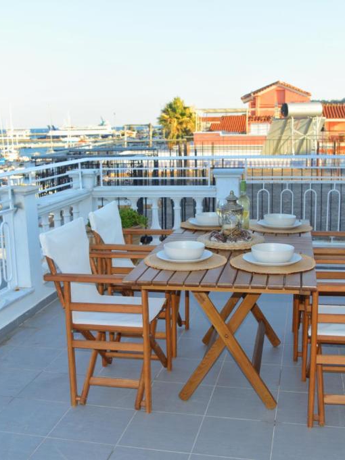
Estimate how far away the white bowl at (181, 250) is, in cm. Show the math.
Edge pixels: (163, 249), (204, 249)
Physical size ~ 21.4 cm
Size in the image = 204 - 163 = 41 px
Focal length ~ 520 px
Distance = focal length * physical size / size in the image = 520 * 21.4 / 41 = 271.4 cm
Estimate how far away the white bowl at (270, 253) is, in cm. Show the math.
Edge pixels: (251, 253), (294, 253)
Physical size ~ 21.4 cm
Size in the image = 294 - 251 = 43 px
Distance = focal length * physical size / size in the image = 520 * 21.4 / 43 = 258.8 cm
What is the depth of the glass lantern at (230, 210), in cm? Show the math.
Edge pixels: (231, 190), (236, 235)
Physical size ~ 26.5 cm
Size in the image = sqrt((236 - 231)**2 + (235 - 190)**2) = 45 px
Distance = focal length * physical size / size in the image = 520 * 26.5 / 45 = 306.2 cm
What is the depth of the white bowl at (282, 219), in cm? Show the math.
Edge pixels: (263, 220), (297, 220)
Physical size ~ 23.3 cm
Size in the image = 297 - 263 = 34 px
Distance = focal length * physical size / size in the image = 520 * 23.3 / 34 = 356.4 cm
